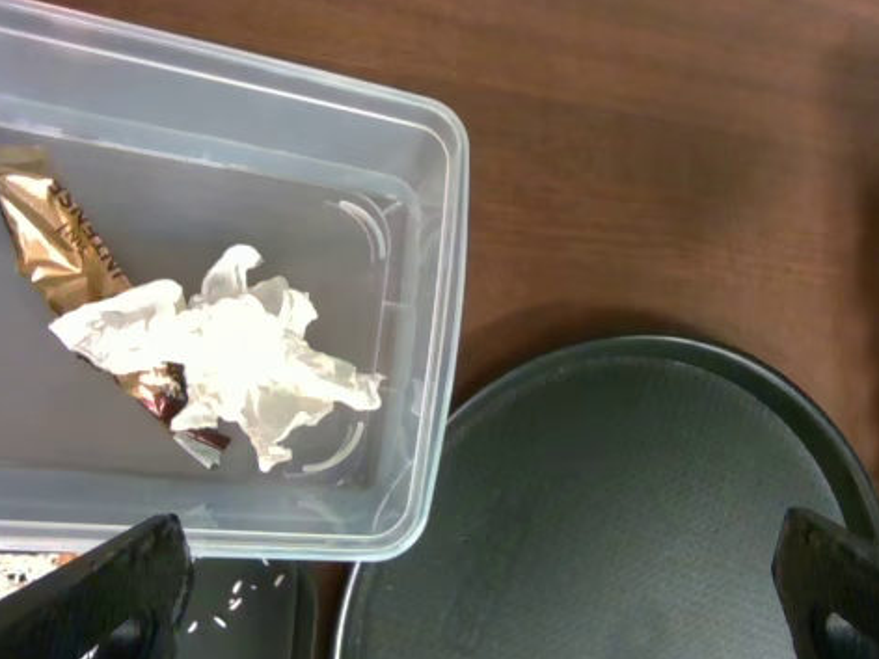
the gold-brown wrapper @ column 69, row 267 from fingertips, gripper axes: Left 19.5 cm, down 2.4 cm, forward 19.4 cm
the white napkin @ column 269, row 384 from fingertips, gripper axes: Left 10.1 cm, down 7.3 cm, forward 16.9 cm
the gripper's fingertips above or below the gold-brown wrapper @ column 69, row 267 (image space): Below
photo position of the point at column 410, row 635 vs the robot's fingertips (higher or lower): Lower
